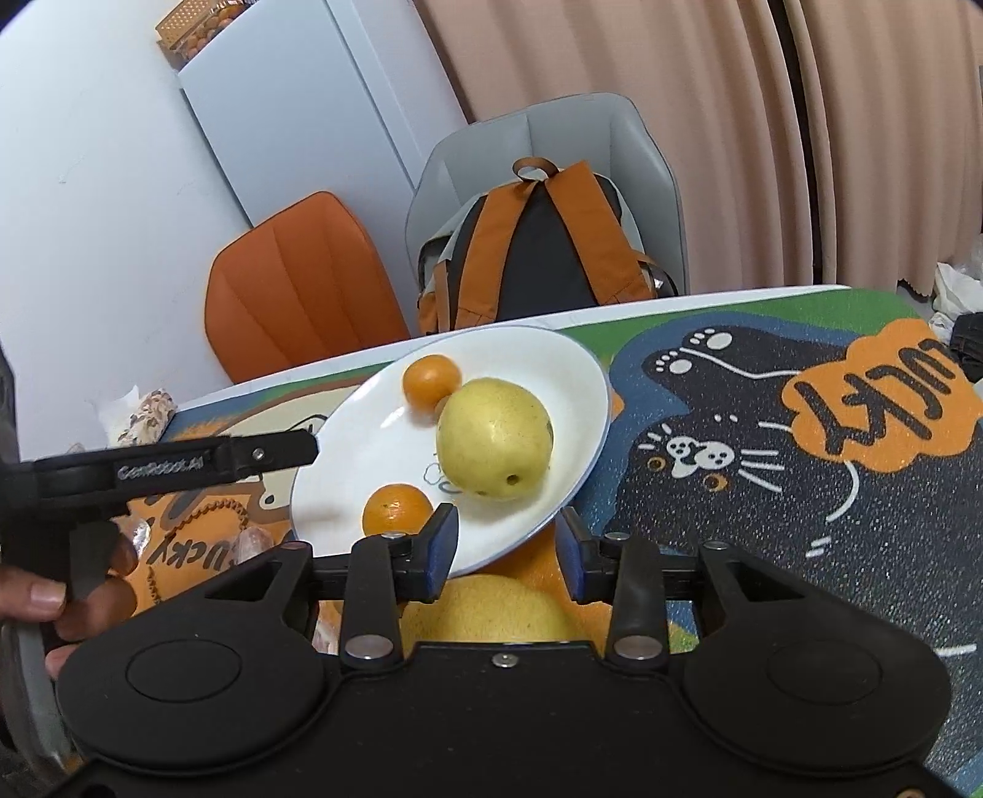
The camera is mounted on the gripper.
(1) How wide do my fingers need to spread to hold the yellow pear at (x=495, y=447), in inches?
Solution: About 2.4in
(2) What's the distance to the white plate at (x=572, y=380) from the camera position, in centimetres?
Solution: About 27.6cm
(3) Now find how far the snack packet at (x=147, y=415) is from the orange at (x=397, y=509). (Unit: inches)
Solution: About 23.6in
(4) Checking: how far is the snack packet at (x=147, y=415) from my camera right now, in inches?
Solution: About 21.7in
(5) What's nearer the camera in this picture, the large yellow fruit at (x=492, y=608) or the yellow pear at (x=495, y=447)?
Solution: The large yellow fruit
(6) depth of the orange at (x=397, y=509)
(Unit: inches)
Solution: About 8.8in
